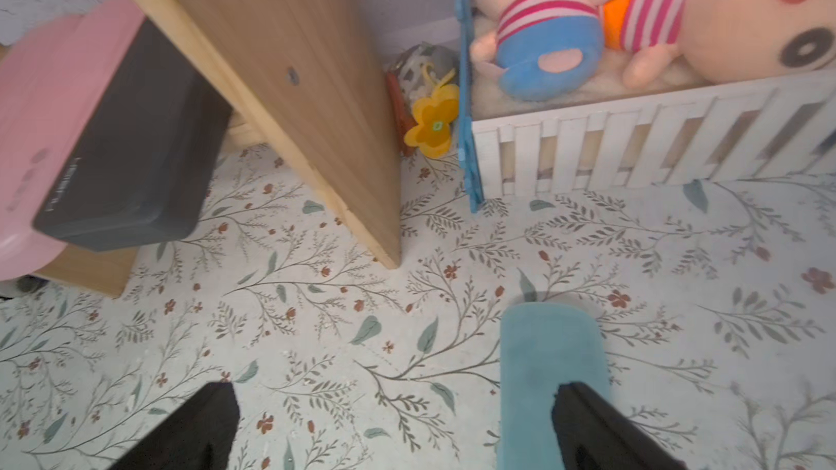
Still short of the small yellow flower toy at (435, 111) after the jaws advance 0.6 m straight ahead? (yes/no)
no
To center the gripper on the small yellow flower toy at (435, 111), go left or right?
The small yellow flower toy at (435, 111) lies to the gripper's right.
